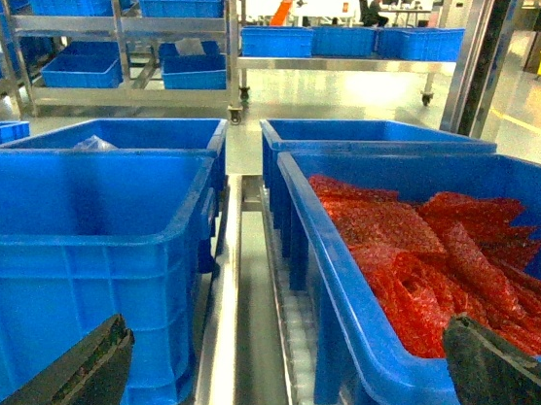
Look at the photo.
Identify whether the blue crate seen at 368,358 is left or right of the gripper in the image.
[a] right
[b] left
[a]

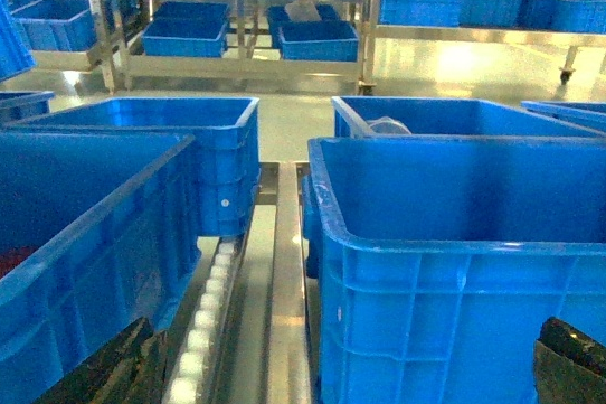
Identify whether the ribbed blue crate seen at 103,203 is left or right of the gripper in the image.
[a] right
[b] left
[b]

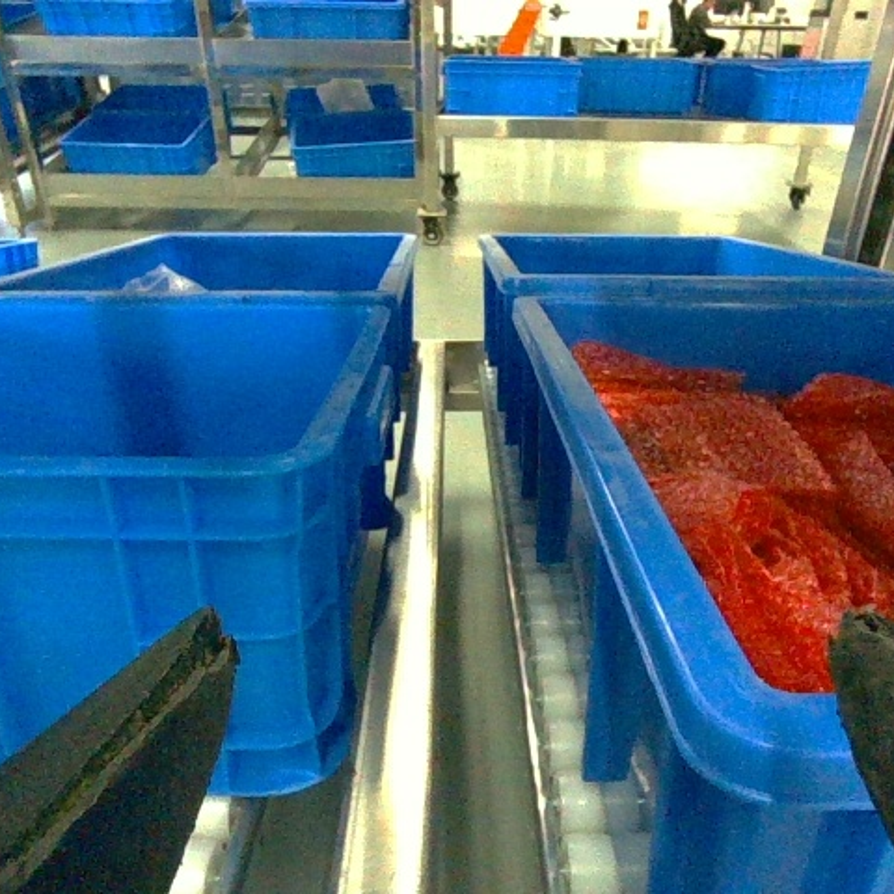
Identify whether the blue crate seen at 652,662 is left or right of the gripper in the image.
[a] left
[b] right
[b]

